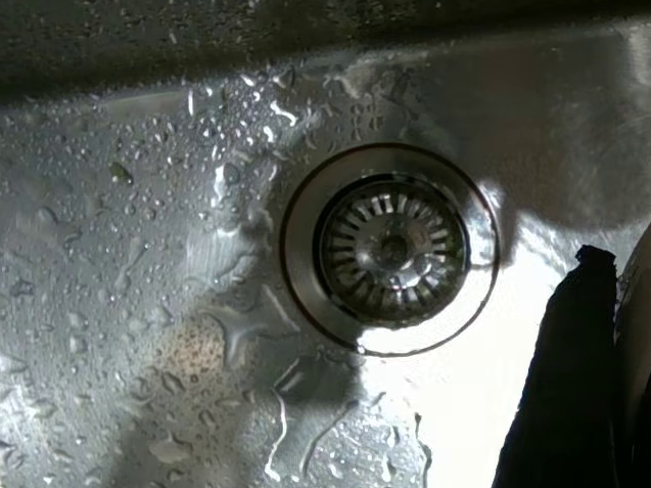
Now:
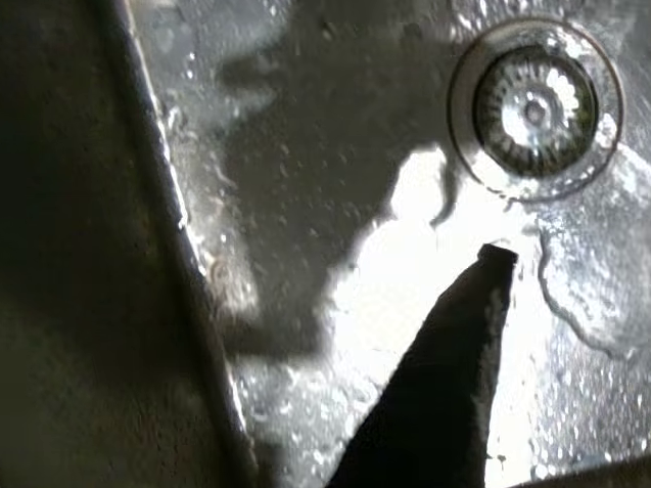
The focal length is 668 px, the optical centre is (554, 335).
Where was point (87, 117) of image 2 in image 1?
out of view
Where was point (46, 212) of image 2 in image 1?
out of view
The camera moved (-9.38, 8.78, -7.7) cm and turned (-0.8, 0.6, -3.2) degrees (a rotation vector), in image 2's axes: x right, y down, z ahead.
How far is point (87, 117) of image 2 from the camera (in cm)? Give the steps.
Match in image 1: out of view, so can't triangulate
Estimated depth: about 34.3 cm
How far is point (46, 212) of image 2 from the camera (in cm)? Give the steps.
Match in image 1: out of view, so can't triangulate
Estimated depth: about 29.8 cm
